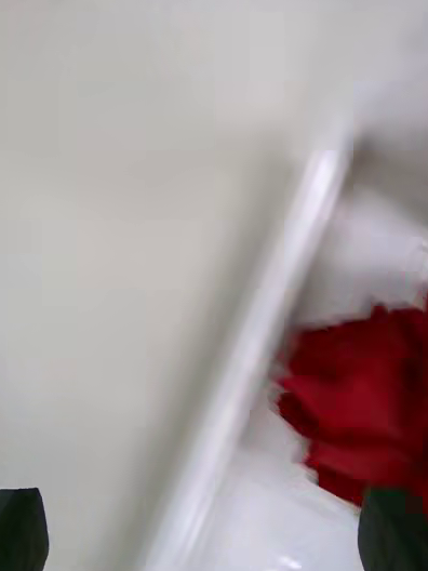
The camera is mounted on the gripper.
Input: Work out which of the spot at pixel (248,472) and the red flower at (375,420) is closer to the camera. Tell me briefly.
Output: Going with the red flower at (375,420).
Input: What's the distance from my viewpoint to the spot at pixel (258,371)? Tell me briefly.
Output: Around 229 mm.
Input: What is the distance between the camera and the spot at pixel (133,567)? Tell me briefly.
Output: Maybe 233 mm.
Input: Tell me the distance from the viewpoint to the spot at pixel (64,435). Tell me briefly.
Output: The camera is 238 mm from the spot at pixel (64,435).
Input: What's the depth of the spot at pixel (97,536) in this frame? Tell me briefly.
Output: I'd estimate 235 mm.
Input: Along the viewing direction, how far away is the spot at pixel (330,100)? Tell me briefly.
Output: About 231 mm from the camera.
